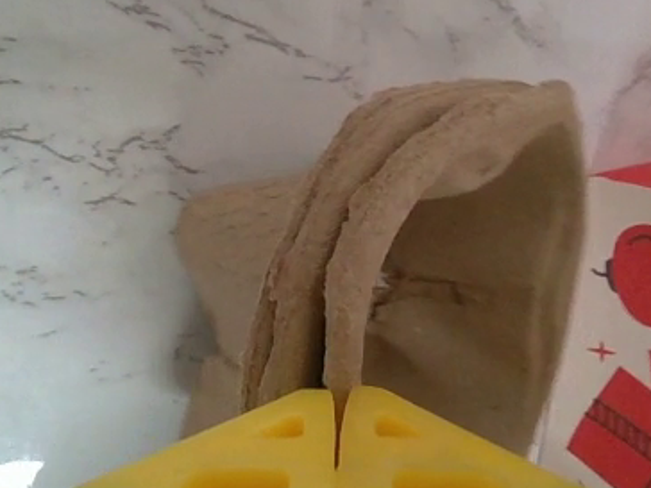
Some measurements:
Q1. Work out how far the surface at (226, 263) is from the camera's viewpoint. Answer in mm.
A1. 144 mm

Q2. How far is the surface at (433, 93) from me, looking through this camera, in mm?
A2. 118 mm

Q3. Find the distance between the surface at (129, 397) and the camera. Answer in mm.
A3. 152 mm

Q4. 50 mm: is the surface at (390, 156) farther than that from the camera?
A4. yes

